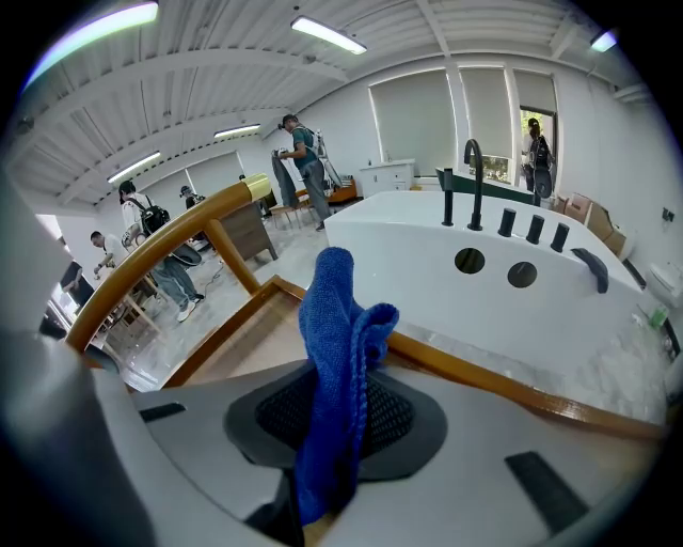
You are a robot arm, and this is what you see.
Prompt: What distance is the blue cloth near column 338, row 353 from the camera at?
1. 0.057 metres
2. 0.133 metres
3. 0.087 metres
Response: 3

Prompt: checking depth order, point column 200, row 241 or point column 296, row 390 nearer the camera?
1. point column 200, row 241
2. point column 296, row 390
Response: 2

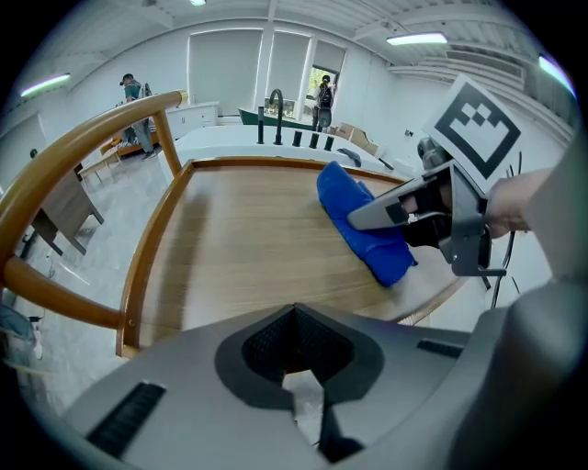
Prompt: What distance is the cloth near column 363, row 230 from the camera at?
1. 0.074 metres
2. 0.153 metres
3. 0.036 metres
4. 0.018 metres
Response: 2

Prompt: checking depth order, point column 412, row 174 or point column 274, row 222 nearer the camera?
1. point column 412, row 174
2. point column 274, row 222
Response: 2

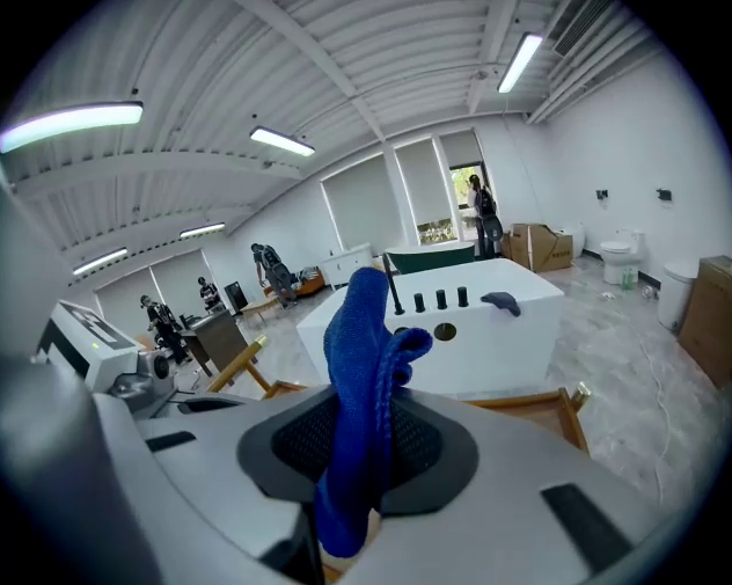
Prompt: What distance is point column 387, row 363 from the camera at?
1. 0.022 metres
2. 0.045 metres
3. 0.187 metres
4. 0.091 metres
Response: 4

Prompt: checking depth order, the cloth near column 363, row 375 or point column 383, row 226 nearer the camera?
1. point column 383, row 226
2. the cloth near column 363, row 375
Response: 2

